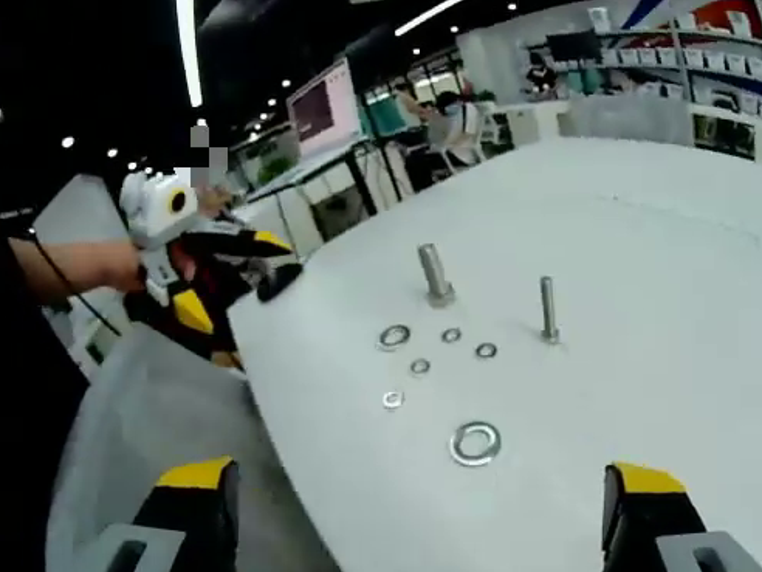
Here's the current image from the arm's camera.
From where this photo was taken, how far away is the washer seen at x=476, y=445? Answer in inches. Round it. 8
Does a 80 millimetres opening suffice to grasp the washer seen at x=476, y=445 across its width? Yep
